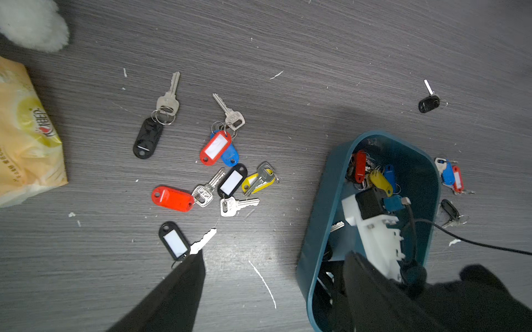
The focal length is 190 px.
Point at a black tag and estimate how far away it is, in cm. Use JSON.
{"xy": [150, 133], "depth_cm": 22.1}
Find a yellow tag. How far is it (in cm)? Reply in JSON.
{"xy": [375, 180], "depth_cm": 28.9}
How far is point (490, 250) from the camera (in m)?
0.385
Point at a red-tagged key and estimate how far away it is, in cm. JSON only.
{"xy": [219, 143], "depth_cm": 23.5}
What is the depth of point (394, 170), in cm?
30.3
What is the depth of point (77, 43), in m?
0.207
